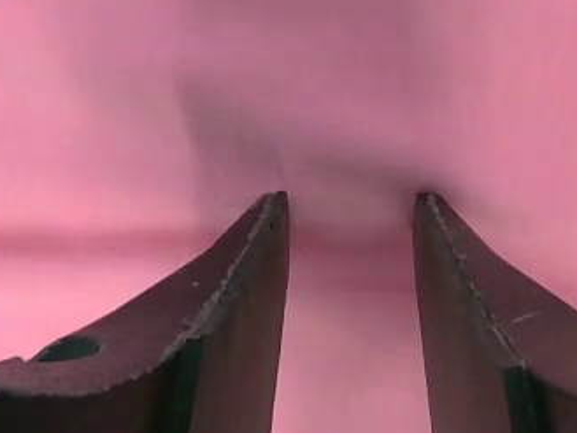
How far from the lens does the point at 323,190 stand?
14.5cm

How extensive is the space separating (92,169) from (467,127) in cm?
8.2

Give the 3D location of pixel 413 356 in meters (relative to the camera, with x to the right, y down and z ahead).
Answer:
(0.031, 0.035, 0.162)

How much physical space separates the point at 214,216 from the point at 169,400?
0.086 meters

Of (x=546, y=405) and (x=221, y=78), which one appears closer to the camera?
(x=546, y=405)

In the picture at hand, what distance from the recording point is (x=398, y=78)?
0.435 feet

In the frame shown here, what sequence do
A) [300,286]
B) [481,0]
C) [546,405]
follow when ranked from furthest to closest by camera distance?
[300,286]
[481,0]
[546,405]

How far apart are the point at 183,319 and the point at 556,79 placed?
89 millimetres

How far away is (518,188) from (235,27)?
68mm

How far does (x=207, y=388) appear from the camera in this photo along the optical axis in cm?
7.7

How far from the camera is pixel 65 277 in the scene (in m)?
0.165

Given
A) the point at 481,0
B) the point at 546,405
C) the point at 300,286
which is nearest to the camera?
the point at 546,405

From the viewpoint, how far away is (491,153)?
0.448 ft

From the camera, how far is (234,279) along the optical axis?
0.097 m

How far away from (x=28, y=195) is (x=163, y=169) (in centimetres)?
3.2

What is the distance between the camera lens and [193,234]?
15.6 centimetres

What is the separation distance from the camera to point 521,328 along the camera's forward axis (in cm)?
7.6

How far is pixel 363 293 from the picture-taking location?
15.8 centimetres

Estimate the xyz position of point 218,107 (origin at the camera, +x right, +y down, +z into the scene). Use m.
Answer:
(-0.015, -0.023, 0.141)

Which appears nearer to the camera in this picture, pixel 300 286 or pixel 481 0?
pixel 481 0

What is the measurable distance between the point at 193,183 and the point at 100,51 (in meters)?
0.033

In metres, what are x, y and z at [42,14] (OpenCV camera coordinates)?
(-0.049, -0.041, 0.138)

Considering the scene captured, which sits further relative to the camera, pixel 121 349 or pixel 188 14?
pixel 188 14
